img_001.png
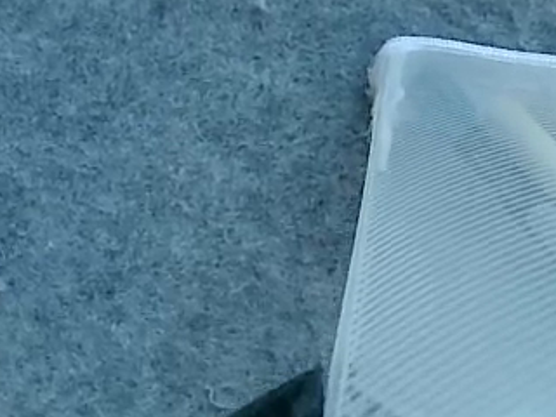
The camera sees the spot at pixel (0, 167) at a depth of 10.6 inches.
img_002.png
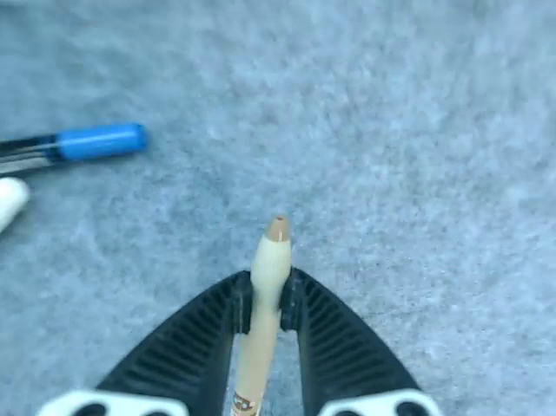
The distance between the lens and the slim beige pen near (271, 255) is 4.5 inches.
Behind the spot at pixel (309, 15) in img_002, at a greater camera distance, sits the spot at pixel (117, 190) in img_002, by 1.0 inches.
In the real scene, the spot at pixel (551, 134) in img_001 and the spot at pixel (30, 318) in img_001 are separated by 7.0 inches, point to point.
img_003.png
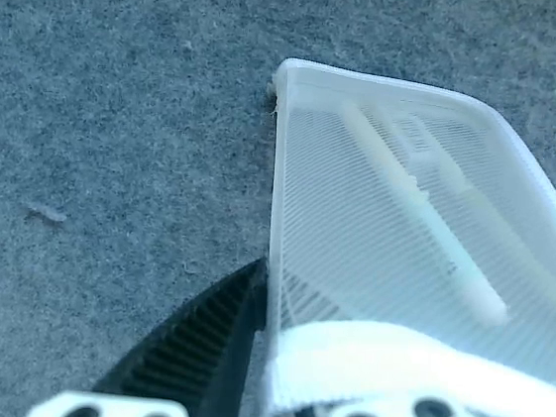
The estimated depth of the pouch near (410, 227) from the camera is 8.1 inches.
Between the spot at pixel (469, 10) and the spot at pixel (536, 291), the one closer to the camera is the spot at pixel (536, 291).
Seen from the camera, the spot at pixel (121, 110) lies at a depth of 10.1 inches.
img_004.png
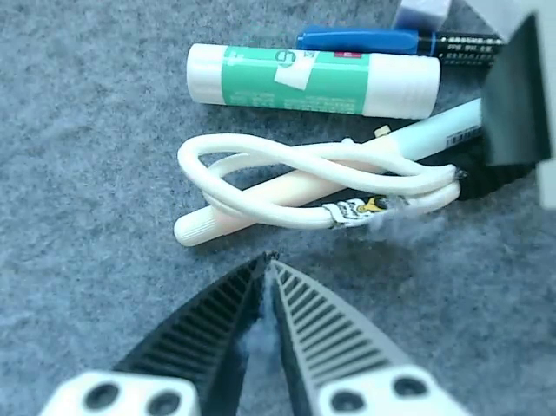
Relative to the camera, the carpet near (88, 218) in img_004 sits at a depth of 5.4 inches.
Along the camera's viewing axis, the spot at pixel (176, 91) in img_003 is 10.1 inches out.
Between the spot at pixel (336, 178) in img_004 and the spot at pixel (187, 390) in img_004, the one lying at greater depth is the spot at pixel (336, 178) in img_004.
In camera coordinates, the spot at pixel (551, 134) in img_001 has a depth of 9.6 inches.
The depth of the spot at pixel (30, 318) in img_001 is 10.4 inches.
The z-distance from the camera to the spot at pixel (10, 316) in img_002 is 6.4 inches.
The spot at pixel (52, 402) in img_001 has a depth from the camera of 10.3 inches.
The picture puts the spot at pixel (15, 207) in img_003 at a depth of 10.2 inches.
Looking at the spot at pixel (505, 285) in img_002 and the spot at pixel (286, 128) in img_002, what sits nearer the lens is the spot at pixel (286, 128) in img_002.
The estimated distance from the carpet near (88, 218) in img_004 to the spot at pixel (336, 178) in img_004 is 3.4 inches.
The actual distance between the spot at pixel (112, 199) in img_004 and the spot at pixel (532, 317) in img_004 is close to 5.8 inches.
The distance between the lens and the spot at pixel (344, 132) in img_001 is 10.2 inches.
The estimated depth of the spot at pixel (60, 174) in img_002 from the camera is 5.4 inches.
